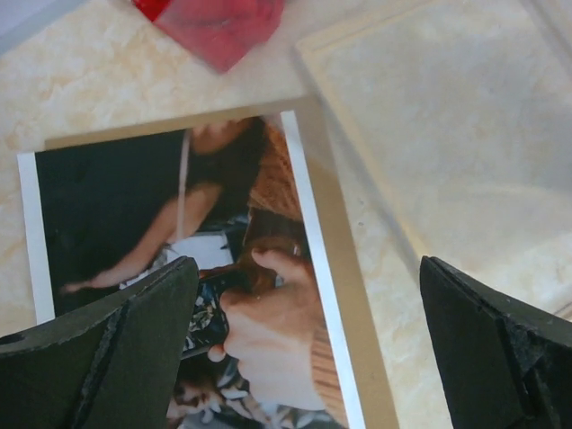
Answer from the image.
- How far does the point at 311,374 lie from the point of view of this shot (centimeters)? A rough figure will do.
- 40 cm.
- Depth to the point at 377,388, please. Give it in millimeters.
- Maybe 400 mm.
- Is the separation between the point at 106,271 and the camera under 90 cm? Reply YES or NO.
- YES
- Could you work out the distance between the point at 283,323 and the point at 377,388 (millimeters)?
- About 120 mm.
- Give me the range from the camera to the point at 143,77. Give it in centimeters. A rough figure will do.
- The depth is 45 cm.
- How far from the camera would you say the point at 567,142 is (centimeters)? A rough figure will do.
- 46 cm, roughly.
